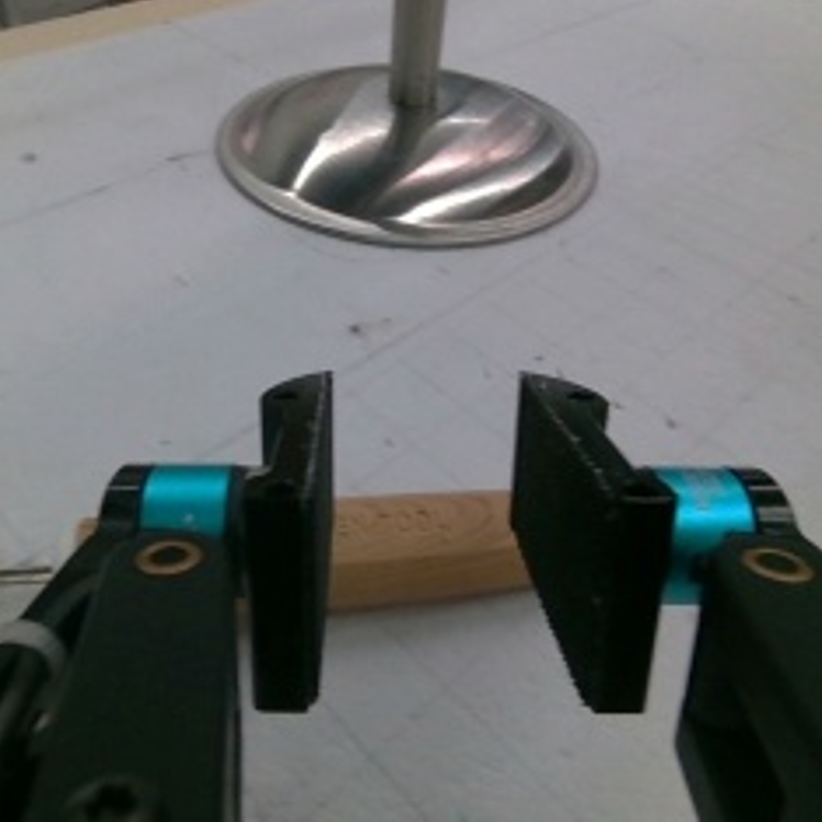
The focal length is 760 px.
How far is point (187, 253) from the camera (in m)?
0.242
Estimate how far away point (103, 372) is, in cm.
20.2
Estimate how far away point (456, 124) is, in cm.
29.3
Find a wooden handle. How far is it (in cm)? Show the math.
Position in the image: (421, 547)
Opposite edges: (422, 494), (429, 598)
Size in pixels = √((429 − 422)² + (598 − 494)²) = 104 px
Physical size ≈ 2.1 cm
Depth = focal length × physical size / size in pixels = 760 × 2.1 / 104 = 15.3 cm
